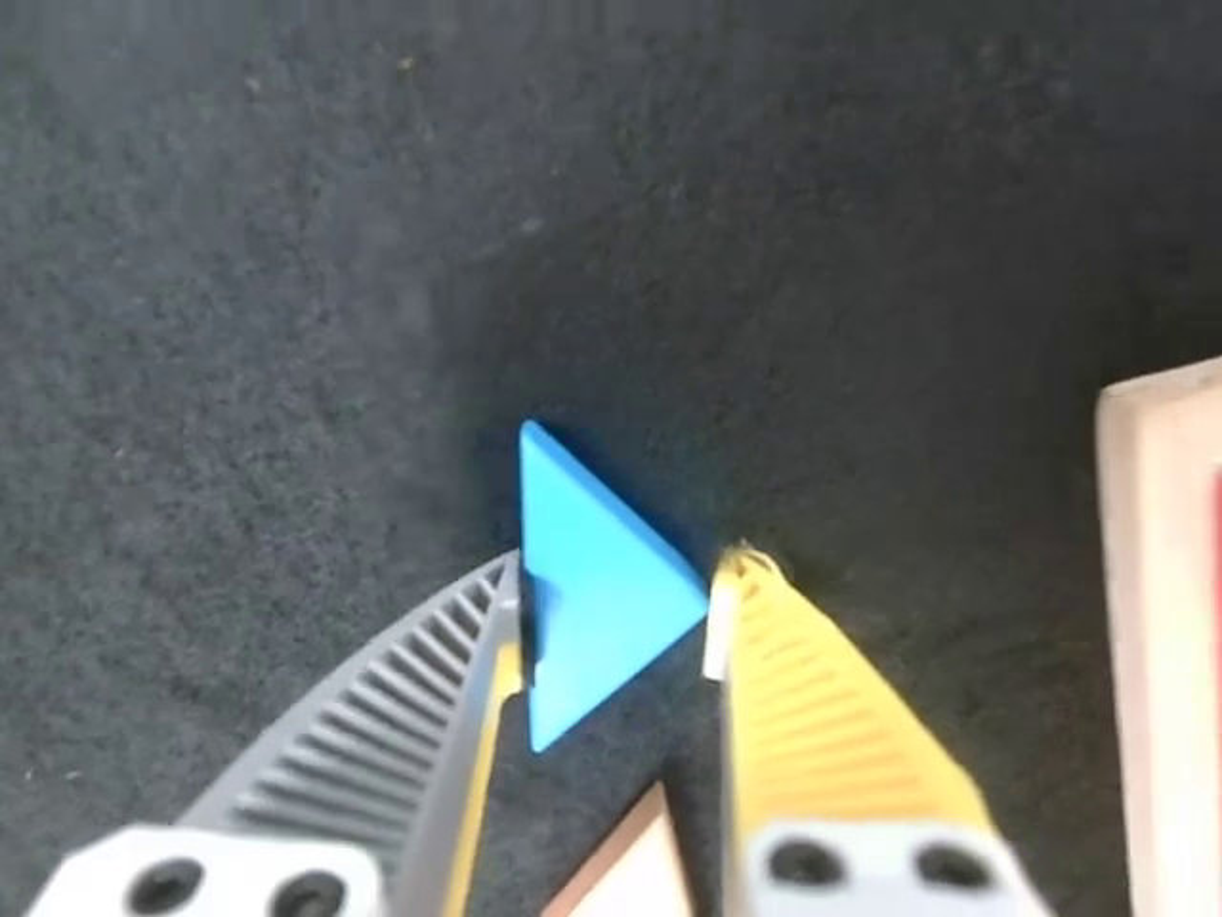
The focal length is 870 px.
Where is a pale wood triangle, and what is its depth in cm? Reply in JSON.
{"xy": [627, 866], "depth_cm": 12.1}
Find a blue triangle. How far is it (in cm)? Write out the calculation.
Pixel: (590, 593)
Edge pixels: (527, 586), (696, 578)
Span in the image = √((696 − 527)² + (586 − 578)²) = 169 px
Actual span ≈ 2.1 cm
Depth = focal length × actual span ÷ span in the image = 870 × 2.1 ÷ 169 = 10.8 cm
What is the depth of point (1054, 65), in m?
0.085
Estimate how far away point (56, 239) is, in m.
0.091
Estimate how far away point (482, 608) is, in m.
0.107
